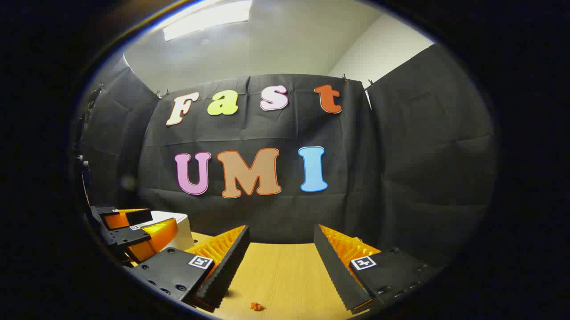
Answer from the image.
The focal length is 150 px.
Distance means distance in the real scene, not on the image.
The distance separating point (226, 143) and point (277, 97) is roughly 52 cm.
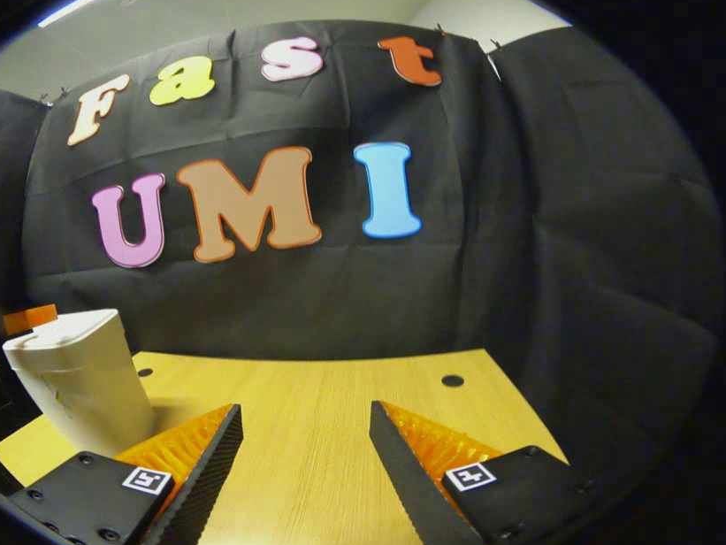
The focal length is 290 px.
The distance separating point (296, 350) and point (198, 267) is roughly 41 cm.
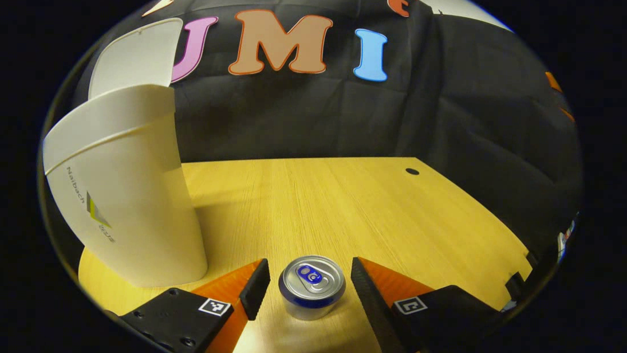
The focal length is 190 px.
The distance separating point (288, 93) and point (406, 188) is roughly 51 cm.
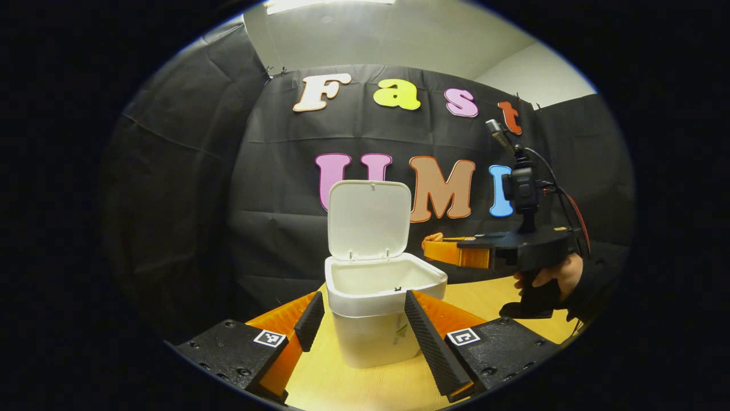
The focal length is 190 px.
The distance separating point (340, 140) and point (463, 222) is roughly 68 cm.
